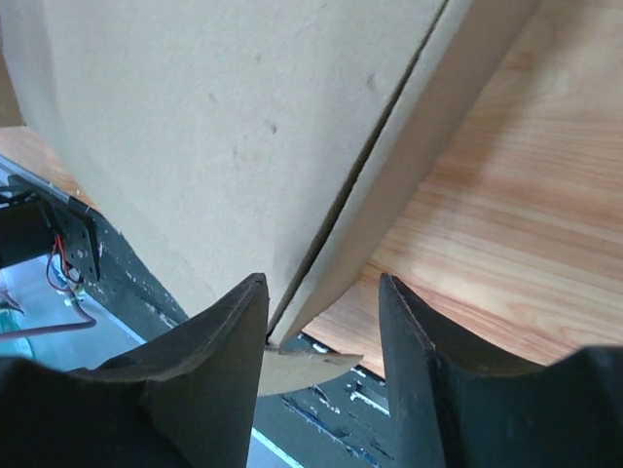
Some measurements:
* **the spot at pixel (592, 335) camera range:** 15.7 centimetres
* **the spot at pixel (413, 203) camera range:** 18.7 centimetres
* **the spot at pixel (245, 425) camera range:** 10.7 centimetres
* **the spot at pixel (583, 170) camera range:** 14.1 centimetres
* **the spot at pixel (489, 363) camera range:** 6.8 centimetres
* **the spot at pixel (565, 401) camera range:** 3.7 centimetres
